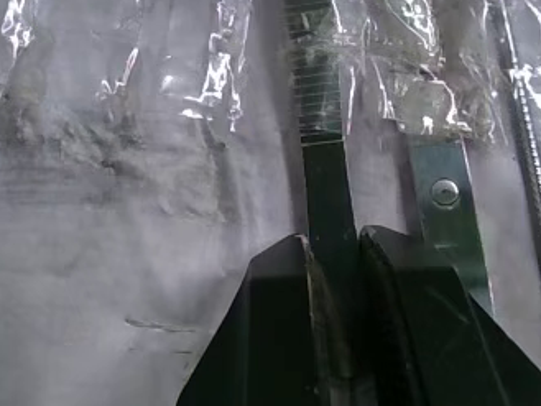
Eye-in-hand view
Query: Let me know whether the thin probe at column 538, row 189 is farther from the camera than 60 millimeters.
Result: Yes.
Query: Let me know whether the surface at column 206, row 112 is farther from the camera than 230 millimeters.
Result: No.
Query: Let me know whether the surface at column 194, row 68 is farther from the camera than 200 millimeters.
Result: No.
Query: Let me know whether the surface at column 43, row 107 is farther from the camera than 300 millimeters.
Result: No.
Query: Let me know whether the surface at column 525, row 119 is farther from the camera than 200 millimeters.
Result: No.
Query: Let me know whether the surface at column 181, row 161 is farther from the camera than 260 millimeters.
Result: No.
